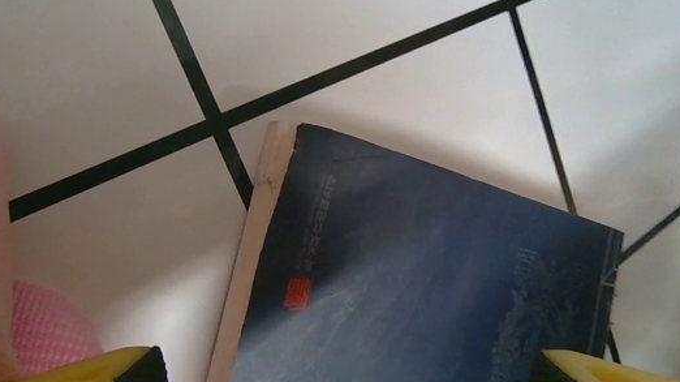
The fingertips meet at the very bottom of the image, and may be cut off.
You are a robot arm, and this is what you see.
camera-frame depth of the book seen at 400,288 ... 13.1cm
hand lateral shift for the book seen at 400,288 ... Right: 1.4cm
